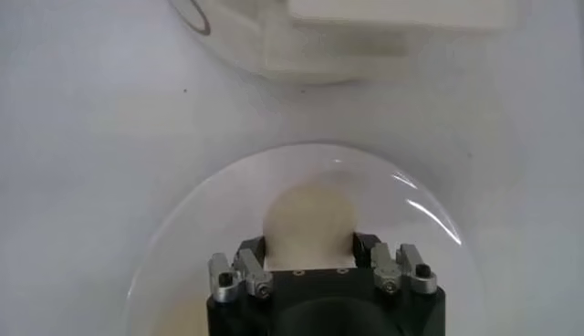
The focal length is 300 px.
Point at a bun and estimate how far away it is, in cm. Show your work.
Location: (309, 221)
Edges: (264, 225), (356, 225)
Apparent size = 356 - 264 = 92 px
Physical size ≈ 7.1 cm
Depth = focal length · physical size / apparent size = 300 · 7.1 / 92 = 23.2 cm
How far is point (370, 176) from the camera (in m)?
0.29
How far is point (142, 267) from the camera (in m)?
0.25
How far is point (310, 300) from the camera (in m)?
0.14
